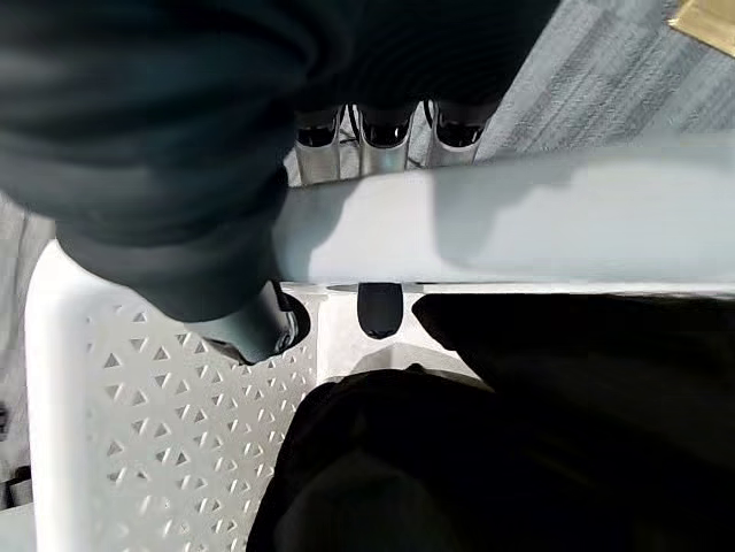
| camera depth of the spot at pixel [134, 382] | 15.1 cm |
| farther one between the spot at pixel [223, 66] and the spot at pixel [221, 466] | the spot at pixel [221, 466] |
| viewer distance to the spot at pixel [422, 71] | 6.8 cm |
| sensor-to-spot at pixel [252, 332] distance | 8.5 cm |
| farthest of the spot at pixel [227, 526] and the spot at pixel [403, 135] | the spot at pixel [227, 526] |
